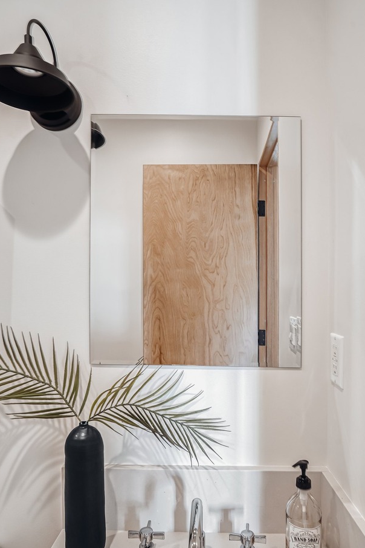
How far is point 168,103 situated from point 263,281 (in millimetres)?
515

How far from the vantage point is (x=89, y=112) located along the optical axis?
103cm

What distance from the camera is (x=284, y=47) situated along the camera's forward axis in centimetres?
100

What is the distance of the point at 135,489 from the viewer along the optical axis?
36.8 inches

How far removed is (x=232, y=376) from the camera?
96cm

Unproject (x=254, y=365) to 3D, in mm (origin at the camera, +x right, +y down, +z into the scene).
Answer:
(181, 232, 955)

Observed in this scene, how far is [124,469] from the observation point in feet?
3.08

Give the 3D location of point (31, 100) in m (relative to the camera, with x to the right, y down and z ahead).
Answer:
(-0.36, -0.41, 0.95)

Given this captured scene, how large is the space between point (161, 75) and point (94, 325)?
2.17ft

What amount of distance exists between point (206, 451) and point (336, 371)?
380 millimetres

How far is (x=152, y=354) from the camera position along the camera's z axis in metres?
0.98

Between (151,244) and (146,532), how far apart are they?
662 mm

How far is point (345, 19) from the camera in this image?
0.88 metres

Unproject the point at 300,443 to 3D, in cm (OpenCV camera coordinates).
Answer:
(30, 43, 94)

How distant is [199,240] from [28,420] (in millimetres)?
642

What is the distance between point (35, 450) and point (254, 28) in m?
1.22

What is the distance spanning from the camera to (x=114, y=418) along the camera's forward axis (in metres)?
0.96

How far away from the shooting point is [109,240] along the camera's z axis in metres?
1.00
